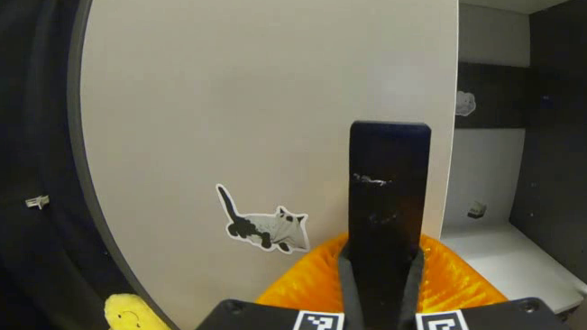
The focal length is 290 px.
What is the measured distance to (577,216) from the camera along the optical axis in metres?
0.236

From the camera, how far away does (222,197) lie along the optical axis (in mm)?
171

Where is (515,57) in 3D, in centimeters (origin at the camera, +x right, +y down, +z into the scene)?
(34.8, -18.5, 32.6)

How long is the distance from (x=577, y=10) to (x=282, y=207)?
1.384 ft

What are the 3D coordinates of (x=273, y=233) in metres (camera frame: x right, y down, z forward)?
(-0.014, 0.047, 0.172)

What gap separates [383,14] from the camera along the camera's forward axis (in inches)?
4.52

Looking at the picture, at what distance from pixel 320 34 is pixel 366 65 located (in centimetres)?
2.9

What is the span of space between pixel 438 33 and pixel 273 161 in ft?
0.371

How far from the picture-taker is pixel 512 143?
0.379 m

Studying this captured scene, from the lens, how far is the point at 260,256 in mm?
183

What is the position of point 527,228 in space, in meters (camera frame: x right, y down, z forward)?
(0.377, 0.152, 0.367)

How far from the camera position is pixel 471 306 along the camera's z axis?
6.9 centimetres

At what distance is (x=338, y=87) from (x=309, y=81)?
1.5cm

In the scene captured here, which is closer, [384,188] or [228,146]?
[384,188]

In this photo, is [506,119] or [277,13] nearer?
[277,13]

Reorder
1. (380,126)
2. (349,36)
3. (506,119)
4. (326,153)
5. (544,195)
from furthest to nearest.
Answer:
(506,119)
(544,195)
(326,153)
(349,36)
(380,126)

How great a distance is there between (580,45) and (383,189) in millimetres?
365

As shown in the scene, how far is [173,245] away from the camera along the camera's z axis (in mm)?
202

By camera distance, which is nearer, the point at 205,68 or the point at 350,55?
the point at 350,55

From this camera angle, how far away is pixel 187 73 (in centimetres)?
15.1

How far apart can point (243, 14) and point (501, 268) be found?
0.463 meters

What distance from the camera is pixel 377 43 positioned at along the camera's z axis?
12.1 centimetres

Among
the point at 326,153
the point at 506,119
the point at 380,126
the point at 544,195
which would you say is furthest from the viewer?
the point at 506,119
